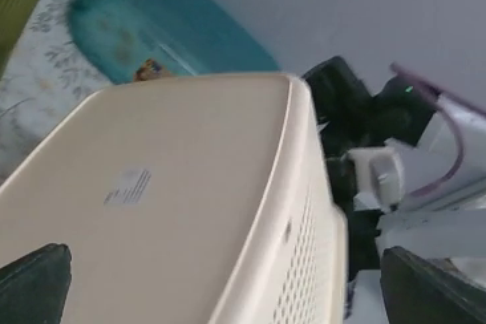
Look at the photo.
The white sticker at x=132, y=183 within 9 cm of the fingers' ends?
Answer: nope
